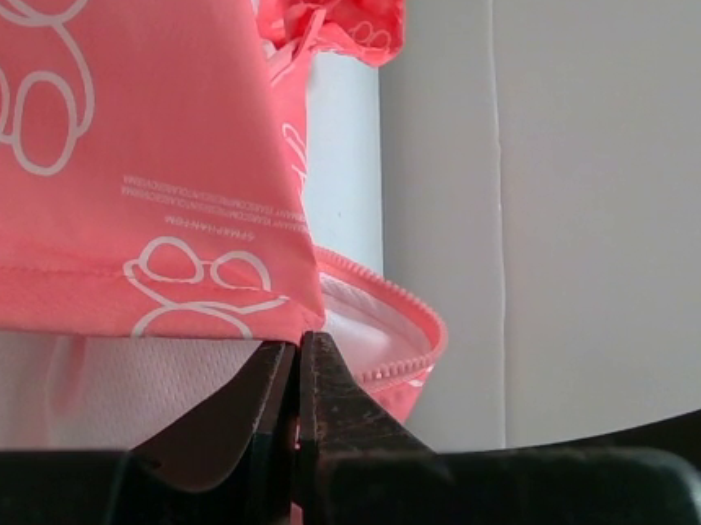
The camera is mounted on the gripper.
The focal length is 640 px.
The image puts the hem at column 43, row 287 at a depth of 5.5 in.
Along the camera's viewing axis, the spot at column 20, row 427 is 6.9 in out.
The distance between the lens and the spot at column 470, row 152 is 32.9 in.
The depth of the spot at column 559, row 264 is 31.2 in.
In this image, the depth of the spot at column 439, row 295 is roughly 32.9 in.
Looking at the spot at column 61, row 310 and the spot at column 527, row 25, the camera sits closer to the spot at column 61, row 310.
